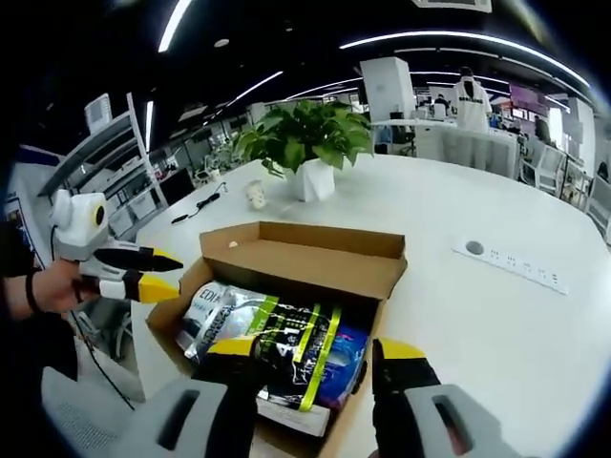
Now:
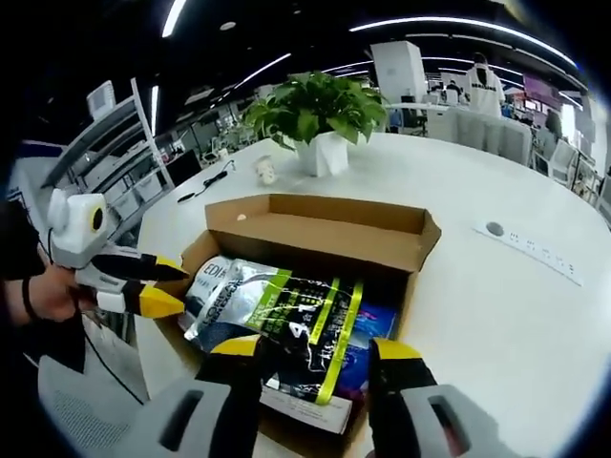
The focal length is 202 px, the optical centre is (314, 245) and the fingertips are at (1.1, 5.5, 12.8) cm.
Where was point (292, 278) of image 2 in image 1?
[279, 304]
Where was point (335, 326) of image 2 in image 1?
[315, 346]
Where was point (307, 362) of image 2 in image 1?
[292, 376]
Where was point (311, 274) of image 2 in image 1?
[296, 301]
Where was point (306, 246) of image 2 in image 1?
[292, 277]
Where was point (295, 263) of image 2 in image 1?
[282, 292]
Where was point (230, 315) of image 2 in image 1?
[225, 336]
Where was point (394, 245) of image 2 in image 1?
[372, 272]
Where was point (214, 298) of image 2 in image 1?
[210, 321]
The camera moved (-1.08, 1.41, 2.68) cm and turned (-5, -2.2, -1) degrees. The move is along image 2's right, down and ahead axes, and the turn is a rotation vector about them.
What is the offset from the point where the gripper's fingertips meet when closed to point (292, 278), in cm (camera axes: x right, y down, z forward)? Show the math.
Match in image 1: (279, 304)
Lens distortion: small
Without the rotation = (279, 304) rotated by (5, 2.2, 1) degrees = (287, 284)
Disparity in y = 284 − 278 = 6 px, too small to triangulate
Estimated depth ≈ 20.6 cm
Right of the camera = (x − centre x) × depth ÷ focal length = (292 − 314) × 20.6 ÷ 202 = -2.2 cm
Down from the camera = (y − centre y) × depth ÷ focal length = (278 − 245) × 20.6 ÷ 202 = 3.4 cm
Offset = (right, down, depth) − fingertips = (-2.2, 3.4, 20.6) − (1.1, 5.5, 12.8) = (-3.3, -2.1, 7.8) cm
Between the fingers? no
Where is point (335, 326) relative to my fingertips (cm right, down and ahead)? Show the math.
Match in image 1: (315, 346)
Lens distortion: too large to triangulate
Estimated depth ≈ 15.6 cm
Right of the camera ≈ 1.6 cm
Down from the camera ≈ 6.6 cm
Offset = (right, down, depth) − fingertips = (1.6, 6.6, 15.6) − (1.1, 5.5, 12.8) = (0.5, 1.1, 2.8) cm
Between the fingers? no
